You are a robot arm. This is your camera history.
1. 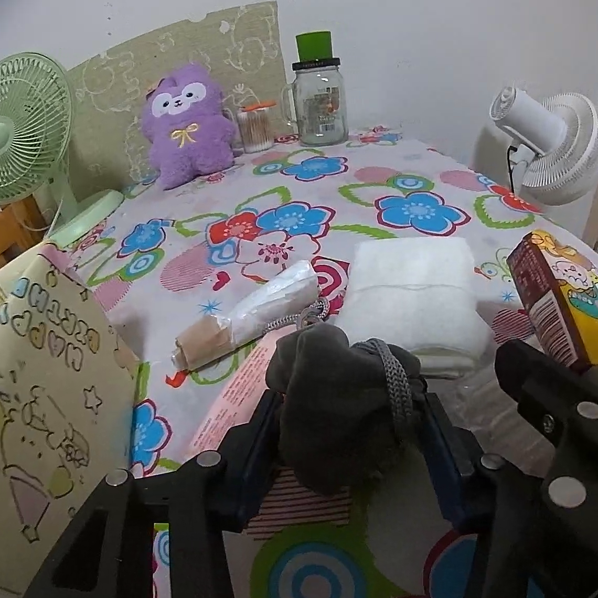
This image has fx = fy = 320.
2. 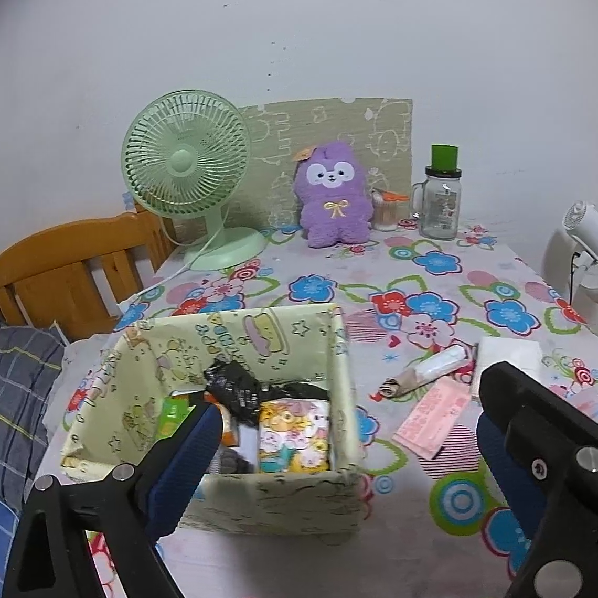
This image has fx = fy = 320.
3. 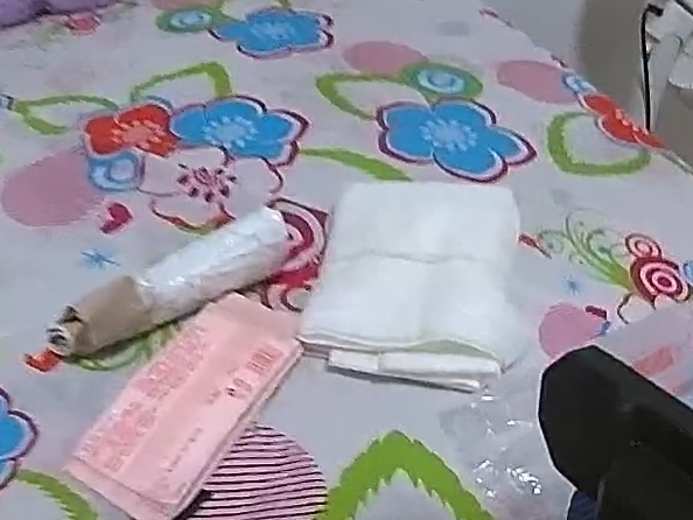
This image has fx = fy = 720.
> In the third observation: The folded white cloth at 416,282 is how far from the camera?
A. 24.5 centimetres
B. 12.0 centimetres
A.
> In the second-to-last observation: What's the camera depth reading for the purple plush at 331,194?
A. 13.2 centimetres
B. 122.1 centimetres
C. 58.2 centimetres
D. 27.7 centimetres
C.
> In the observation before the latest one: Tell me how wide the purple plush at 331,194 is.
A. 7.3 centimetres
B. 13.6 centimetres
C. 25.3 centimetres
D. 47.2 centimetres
B.
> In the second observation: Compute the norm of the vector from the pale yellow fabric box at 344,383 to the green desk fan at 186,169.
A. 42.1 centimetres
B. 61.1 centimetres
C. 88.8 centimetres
A.
